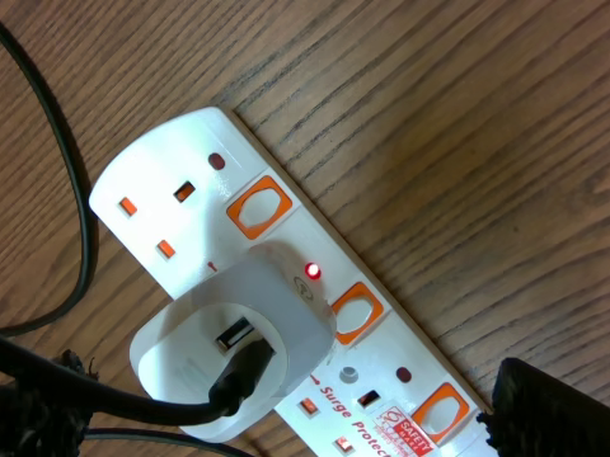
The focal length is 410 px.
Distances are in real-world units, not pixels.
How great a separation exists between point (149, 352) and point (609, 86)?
7.55 inches

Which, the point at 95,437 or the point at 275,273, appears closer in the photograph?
the point at 275,273

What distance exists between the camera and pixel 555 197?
0.542ft

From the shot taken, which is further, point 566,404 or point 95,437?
point 95,437

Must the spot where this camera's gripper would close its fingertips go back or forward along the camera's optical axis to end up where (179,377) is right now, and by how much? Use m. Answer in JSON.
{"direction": "forward", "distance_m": 0.039}

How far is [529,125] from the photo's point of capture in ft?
0.53

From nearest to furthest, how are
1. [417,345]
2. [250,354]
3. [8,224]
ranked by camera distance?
[250,354]
[417,345]
[8,224]

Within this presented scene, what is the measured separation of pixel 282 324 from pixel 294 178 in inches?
2.76

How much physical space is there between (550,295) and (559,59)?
94mm

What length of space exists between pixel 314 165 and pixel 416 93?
0.05 metres

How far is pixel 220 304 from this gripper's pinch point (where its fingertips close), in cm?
4.2

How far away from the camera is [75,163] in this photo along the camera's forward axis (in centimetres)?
18.6

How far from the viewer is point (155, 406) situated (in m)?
0.09

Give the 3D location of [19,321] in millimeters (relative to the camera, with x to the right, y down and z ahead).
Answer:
(-148, 49, 209)

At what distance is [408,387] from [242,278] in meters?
0.08

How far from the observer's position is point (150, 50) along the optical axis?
0.567 ft

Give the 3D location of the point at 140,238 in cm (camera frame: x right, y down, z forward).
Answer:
(-6.6, 0.4, 16.4)

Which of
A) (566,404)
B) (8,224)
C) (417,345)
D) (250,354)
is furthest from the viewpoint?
(8,224)

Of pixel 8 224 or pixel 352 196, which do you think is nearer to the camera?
pixel 352 196

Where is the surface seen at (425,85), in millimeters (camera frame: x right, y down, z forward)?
(47, -56, 162)

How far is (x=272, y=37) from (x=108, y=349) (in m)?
0.17

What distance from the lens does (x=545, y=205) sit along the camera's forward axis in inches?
6.55

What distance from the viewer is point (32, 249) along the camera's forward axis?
0.20m

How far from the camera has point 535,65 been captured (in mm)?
156

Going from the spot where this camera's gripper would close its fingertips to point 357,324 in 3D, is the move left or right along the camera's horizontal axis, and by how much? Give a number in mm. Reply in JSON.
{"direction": "right", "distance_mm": 23}

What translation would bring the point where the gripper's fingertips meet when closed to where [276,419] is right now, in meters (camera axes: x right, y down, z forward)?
(-0.012, 0.060, 0.108)

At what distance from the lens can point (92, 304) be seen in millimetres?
202
